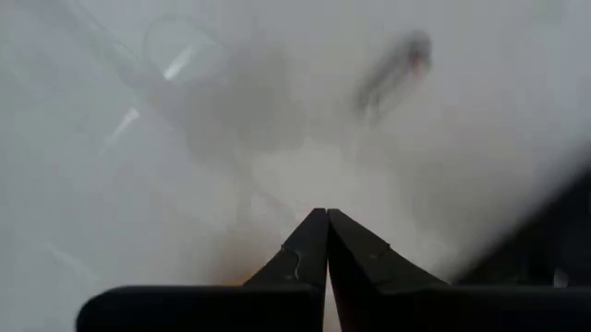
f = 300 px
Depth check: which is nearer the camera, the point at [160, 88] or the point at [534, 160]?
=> The point at [160, 88] is nearer the lens.
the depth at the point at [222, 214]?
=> It's 0.200 m away.
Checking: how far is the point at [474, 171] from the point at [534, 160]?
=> They're about 0.044 m apart.
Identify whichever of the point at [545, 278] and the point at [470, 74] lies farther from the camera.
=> It's the point at [545, 278].
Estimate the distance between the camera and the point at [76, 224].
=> 0.192 m from the camera.
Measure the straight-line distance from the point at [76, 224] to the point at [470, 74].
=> Somewhere around 0.269 m.
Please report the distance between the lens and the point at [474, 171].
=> Maybe 0.207 m.
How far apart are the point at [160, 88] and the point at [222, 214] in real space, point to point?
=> Somewhere around 0.086 m.
